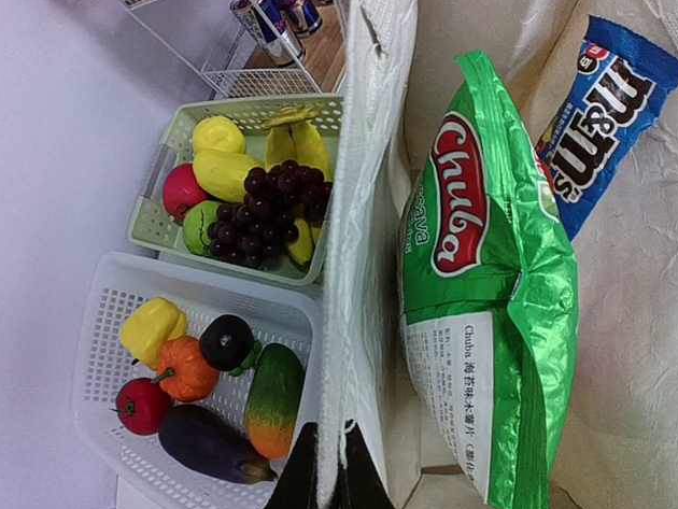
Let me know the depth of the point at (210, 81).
0.539 meters
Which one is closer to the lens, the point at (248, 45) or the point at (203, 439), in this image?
the point at (203, 439)
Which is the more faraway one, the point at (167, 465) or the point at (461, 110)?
the point at (167, 465)
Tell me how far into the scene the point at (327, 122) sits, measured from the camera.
0.417 meters
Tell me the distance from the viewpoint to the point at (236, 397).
0.412 meters
